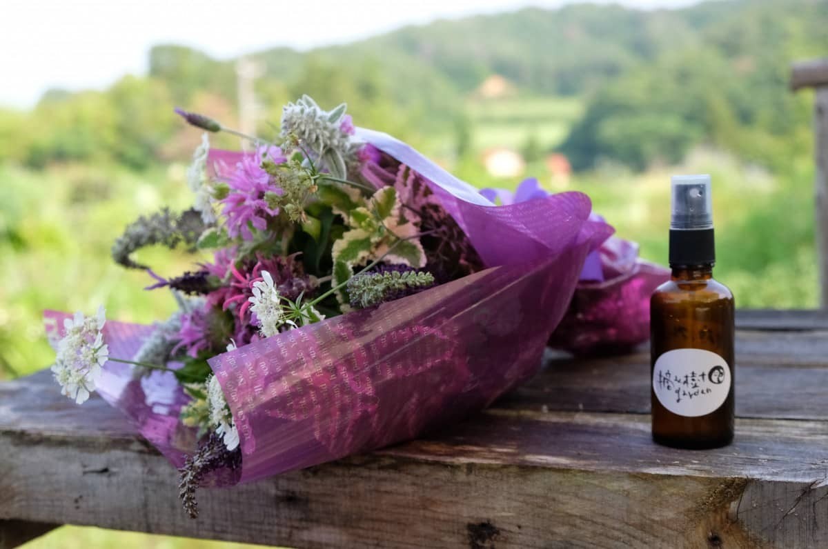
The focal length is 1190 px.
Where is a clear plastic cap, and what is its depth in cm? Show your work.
Pixel: (691, 202)
Endpoints: (691, 176), (691, 228)
Span in pixels = 228 - 176 = 52 px
Actual span ≈ 2.3 cm
Depth = focal length · actual span / span in pixels = 1190 · 2.3 / 52 = 52.6 cm
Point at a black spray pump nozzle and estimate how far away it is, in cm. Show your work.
Pixel: (691, 221)
Endpoints: (691, 176), (691, 265)
Span in pixels = 265 - 176 = 89 px
Actual span ≈ 3.9 cm
Depth = focal length · actual span / span in pixels = 1190 · 3.9 / 89 = 52.1 cm
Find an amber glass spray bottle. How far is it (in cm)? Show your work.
Pixel: (692, 330)
Endpoints: (690, 176), (692, 446)
Span in pixels = √((692 - 690)² + (446 - 176)²) = 270 px
Actual span ≈ 12.0 cm
Depth = focal length · actual span / span in pixels = 1190 · 12.0 / 270 = 52.9 cm
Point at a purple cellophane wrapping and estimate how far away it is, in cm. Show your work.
Pixel: (394, 341)
Endpoints: (150, 441), (634, 258)
Span in pixels = √((634 - 150)² + (441 - 258)²) = 517 px
Actual span ≈ 23.3 cm
Depth = focal length · actual span / span in pixels = 1190 · 23.3 / 517 = 53.6 cm
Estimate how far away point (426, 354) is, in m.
0.528
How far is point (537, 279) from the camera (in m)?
0.560
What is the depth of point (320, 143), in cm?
53.2
